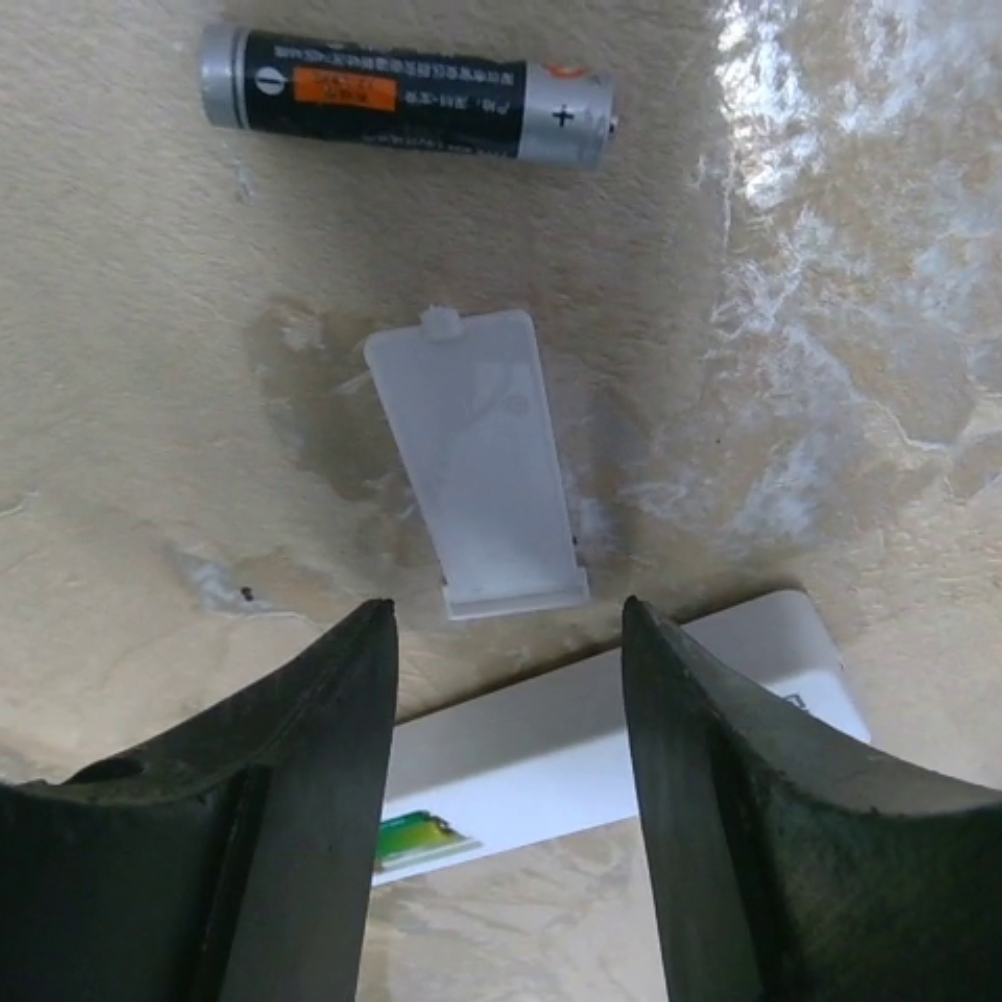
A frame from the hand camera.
Can you tell how far the dark battery is from the camera?
A) 82 mm
B) 45 mm

A)

How long do you think the dark battery is?
A) 142 mm
B) 63 mm
C) 95 mm
D) 42 mm

D)

